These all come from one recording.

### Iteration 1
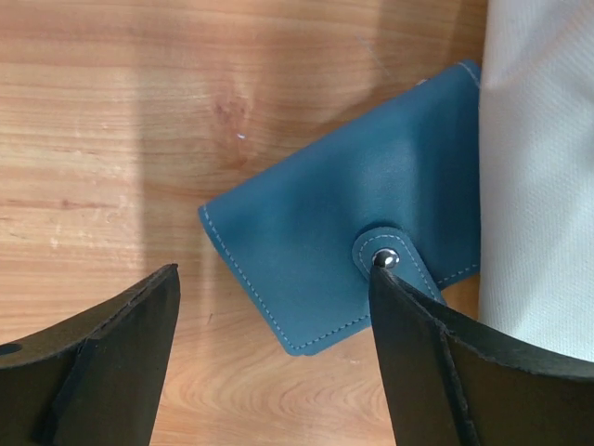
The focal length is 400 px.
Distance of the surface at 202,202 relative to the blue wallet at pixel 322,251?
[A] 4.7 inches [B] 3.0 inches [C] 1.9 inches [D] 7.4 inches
[C]

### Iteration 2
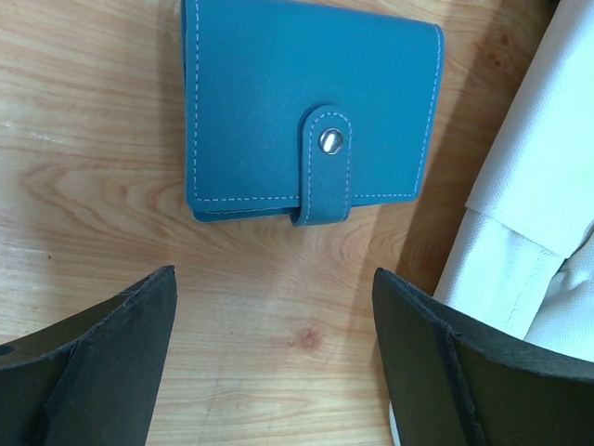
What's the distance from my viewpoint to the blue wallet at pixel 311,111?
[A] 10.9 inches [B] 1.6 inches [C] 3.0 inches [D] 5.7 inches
[D]
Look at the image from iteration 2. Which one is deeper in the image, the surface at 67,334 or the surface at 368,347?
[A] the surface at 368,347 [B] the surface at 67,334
[A]
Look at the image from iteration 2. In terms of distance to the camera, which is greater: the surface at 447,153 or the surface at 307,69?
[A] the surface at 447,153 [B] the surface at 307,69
[A]
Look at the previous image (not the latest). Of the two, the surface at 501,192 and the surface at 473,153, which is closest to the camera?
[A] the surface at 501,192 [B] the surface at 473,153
[A]
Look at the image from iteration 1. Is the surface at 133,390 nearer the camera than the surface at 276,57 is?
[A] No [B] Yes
[B]
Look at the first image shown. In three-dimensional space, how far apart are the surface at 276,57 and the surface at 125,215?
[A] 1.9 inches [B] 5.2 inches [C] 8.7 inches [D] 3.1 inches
[D]
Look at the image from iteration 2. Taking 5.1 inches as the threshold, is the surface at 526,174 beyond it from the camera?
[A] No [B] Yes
[B]
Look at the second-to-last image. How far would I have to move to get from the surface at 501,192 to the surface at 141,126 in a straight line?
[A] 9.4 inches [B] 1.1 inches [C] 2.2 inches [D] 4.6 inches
[D]
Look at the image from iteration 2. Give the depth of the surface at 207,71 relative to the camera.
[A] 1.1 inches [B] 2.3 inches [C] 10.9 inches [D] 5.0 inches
[D]
